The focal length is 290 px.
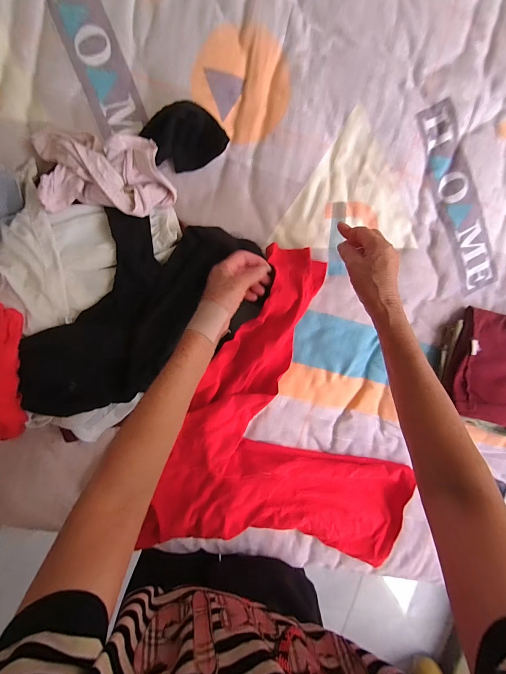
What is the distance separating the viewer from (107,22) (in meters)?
0.402

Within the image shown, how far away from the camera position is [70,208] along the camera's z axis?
398 millimetres

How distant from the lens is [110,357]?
0.417m

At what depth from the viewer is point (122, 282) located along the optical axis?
410 millimetres

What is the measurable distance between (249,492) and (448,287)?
49.2cm

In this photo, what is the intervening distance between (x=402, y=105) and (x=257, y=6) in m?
0.254

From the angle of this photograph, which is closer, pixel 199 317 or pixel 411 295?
pixel 199 317

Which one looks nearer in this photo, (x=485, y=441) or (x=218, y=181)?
(x=218, y=181)

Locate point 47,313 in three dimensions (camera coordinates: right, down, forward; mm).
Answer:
(-276, -31, 393)

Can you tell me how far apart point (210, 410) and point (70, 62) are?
1.754 ft

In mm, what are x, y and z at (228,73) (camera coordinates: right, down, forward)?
(-35, -382, 425)

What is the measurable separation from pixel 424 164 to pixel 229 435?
54.9 cm

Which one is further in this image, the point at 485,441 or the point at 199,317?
the point at 485,441

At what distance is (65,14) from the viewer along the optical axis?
1.308 feet

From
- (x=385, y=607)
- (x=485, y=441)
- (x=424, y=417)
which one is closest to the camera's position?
(x=424, y=417)

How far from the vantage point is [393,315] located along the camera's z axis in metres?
0.323

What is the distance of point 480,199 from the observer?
49.2cm

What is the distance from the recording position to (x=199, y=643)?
20.4 centimetres

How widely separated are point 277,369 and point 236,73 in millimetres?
450

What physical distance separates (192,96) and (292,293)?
31.8 centimetres

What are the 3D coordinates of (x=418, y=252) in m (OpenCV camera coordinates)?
(0.280, -0.143, 0.494)

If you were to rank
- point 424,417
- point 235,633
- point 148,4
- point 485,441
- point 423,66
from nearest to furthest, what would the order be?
point 235,633
point 424,417
point 148,4
point 423,66
point 485,441

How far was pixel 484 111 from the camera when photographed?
48.1 cm
